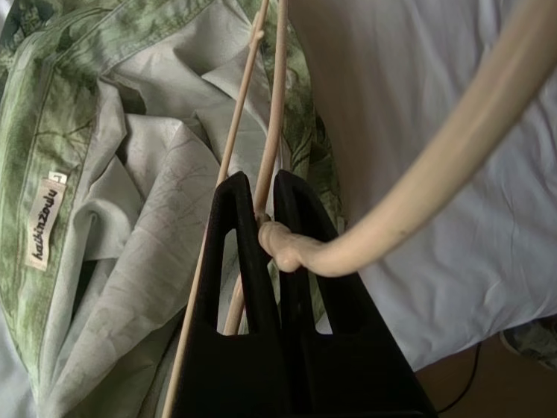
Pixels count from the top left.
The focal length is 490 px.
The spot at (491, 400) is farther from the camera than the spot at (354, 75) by 1033 millimetres.
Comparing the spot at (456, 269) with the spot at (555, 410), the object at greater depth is the spot at (555, 410).
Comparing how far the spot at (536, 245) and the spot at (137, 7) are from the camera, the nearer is the spot at (137, 7).
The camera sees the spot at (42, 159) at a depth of 262 millimetres.
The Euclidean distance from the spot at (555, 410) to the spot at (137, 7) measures 1768 millimetres.
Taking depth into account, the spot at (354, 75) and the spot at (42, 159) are 255 millimetres apart.
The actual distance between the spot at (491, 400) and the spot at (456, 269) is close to 1144 millimetres.
